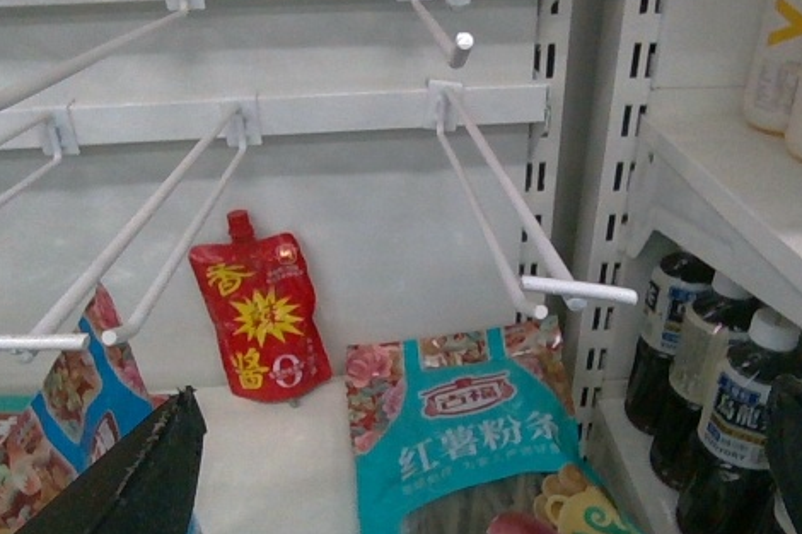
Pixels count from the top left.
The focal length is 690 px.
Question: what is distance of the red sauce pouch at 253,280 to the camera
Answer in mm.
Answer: It's roughly 576 mm from the lens.

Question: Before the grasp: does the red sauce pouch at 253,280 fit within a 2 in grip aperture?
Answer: No.

